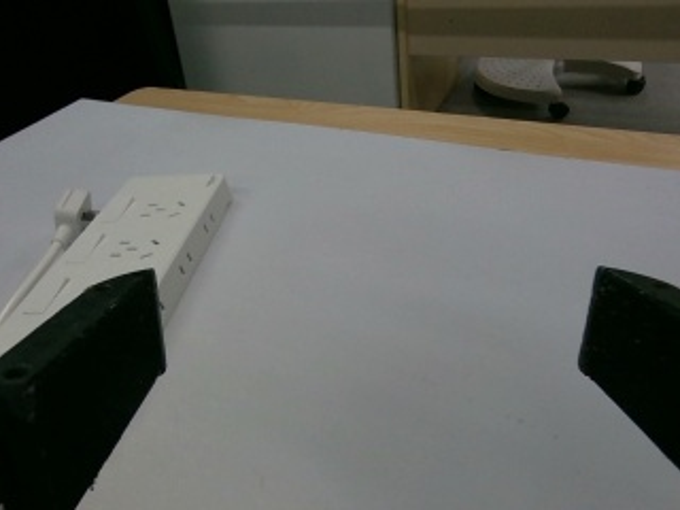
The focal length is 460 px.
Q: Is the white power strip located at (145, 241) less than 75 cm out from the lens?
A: yes
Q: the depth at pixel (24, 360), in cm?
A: It's roughly 6.2 cm from the lens.
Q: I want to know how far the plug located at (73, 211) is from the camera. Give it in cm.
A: Roughly 33.6 cm.
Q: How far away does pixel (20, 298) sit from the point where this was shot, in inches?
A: Close to 11.3 in.
